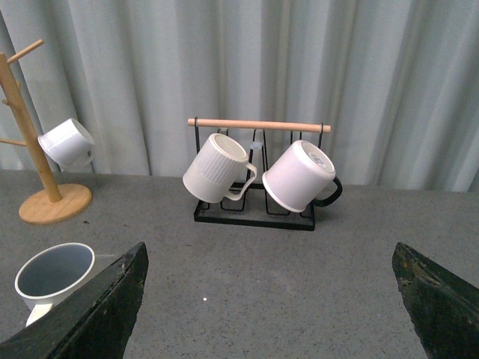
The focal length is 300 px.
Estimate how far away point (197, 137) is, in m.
0.54
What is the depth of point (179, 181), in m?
0.69
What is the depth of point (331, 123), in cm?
65.2
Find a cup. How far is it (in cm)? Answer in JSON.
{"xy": [218, 164], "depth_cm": 47.7}
